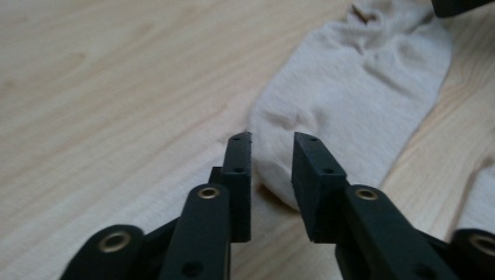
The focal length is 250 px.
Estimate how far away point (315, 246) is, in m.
0.106
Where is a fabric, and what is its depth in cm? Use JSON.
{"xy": [351, 92], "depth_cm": 14.9}
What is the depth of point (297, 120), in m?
0.125
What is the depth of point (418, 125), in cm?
13.9
